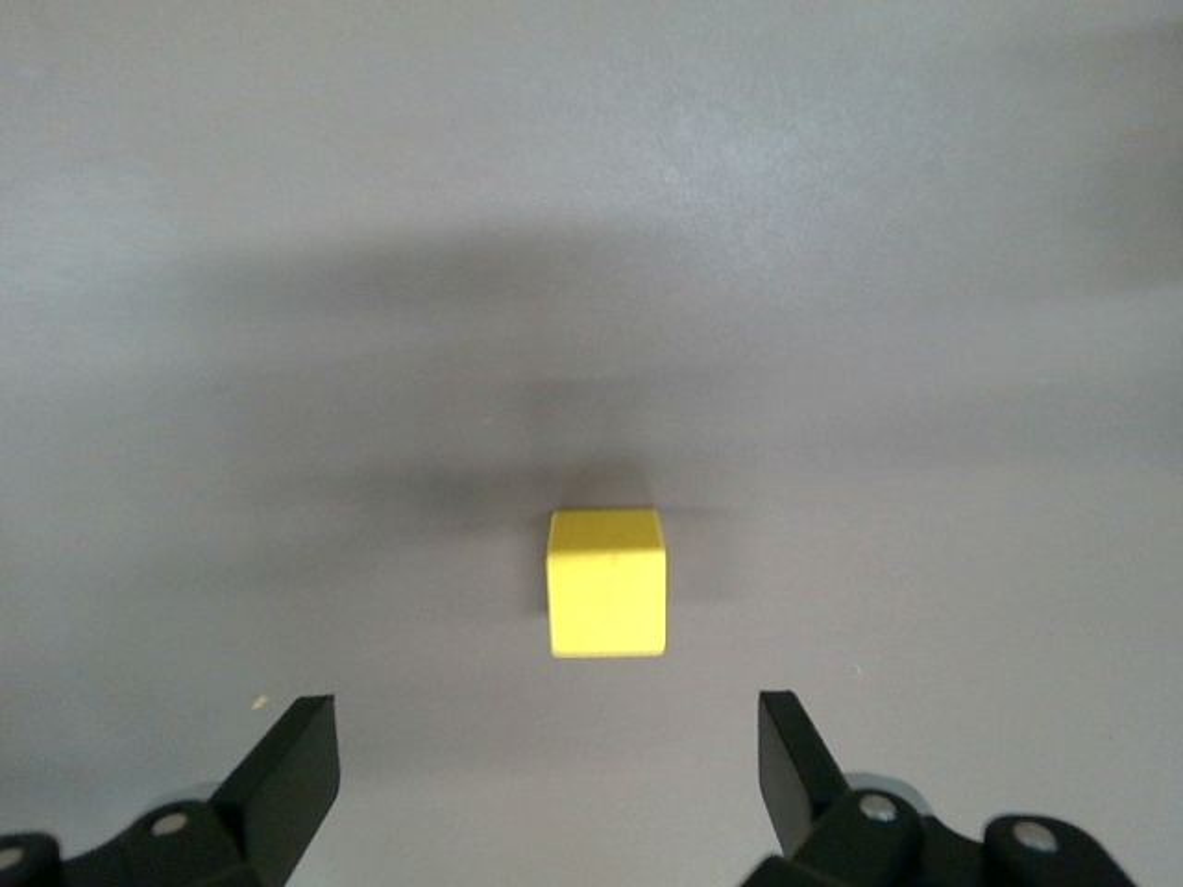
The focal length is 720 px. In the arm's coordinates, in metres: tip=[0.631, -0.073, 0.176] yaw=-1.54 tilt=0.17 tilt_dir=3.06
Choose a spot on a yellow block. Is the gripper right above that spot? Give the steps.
Yellow block: pixel (605, 553)
Going straight down, the gripper lands at: (576, 464)
Gap right in the picture ≈ 0.013 m
Gap up in the picture ≈ -0.024 m
Picture right, in the arm's axes = (cos(yaw), sin(yaw)) = (cos(-1.54), sin(-1.54)) = (0.031, -1.000)
Picture up, in the arm's axes = (-sin(yaw), cos(yaw)) = (1.000, 0.031)
Move = gap right × picture right + gap up × picture up = 0.013 × (0.031, -1.000) + (-0.024) × (1.000, 0.031) = (-0.024, -0.014) m
Target = tip + move = (0.631, -0.073) + (-0.024, -0.014) = (0.607, -0.087) m
Length of the move = √((-0.024)² + (-0.014)²) = 0.028 m
Lined up (within 0.02 m)? 0.028 ≥ 0.02, so no
